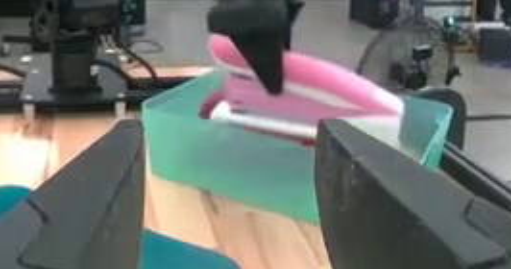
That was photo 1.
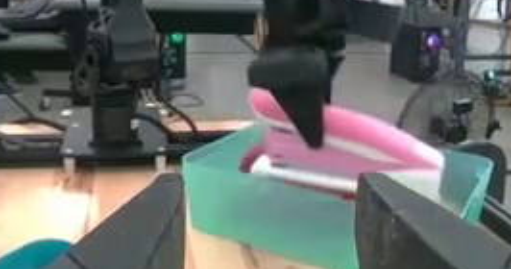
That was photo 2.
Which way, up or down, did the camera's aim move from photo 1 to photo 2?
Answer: up
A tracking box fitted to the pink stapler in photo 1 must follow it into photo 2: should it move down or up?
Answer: down
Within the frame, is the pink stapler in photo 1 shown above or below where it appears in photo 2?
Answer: above
